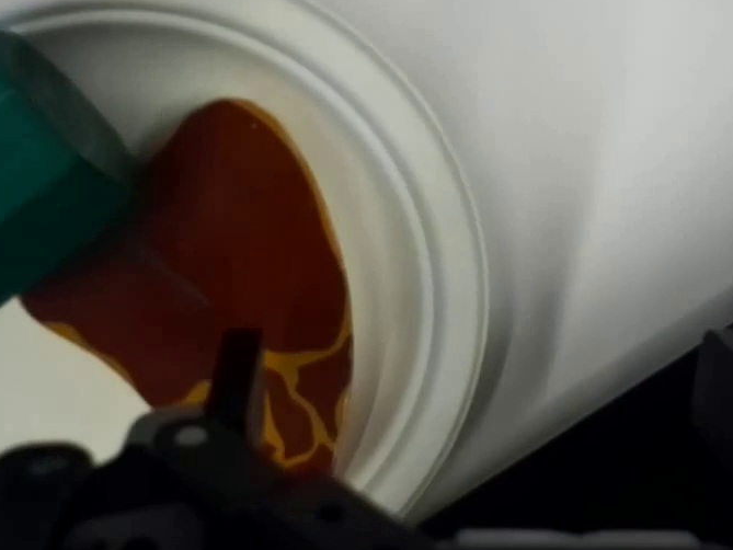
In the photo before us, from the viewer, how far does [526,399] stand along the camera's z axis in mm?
201

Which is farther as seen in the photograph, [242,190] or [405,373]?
[405,373]

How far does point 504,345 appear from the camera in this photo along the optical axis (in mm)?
196

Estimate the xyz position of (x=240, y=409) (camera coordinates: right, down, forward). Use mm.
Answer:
(-20, 21, 126)

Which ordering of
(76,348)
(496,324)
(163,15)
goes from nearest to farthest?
1. (163,15)
2. (76,348)
3. (496,324)

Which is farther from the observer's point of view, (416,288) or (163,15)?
(416,288)

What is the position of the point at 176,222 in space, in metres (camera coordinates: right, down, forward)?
(-0.040, -0.011, 0.166)

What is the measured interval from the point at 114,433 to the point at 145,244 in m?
0.046

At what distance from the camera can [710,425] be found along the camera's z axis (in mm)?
159

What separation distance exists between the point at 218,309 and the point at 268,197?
26mm

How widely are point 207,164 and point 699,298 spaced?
0.124 m

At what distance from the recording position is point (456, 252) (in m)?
0.179

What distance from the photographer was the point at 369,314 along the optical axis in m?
0.184

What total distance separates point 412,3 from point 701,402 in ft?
0.327

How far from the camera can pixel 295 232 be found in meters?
0.171

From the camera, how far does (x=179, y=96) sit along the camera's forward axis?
0.164m

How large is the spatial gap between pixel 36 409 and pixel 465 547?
116mm

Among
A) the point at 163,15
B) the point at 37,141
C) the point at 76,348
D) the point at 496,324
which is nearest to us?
the point at 37,141

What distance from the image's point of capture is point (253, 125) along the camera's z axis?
16.6cm

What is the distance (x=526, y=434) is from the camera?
204 millimetres

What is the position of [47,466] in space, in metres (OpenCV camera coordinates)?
(-0.042, 0.025, 0.103)

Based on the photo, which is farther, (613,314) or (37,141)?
(613,314)

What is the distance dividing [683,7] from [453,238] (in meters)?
0.073
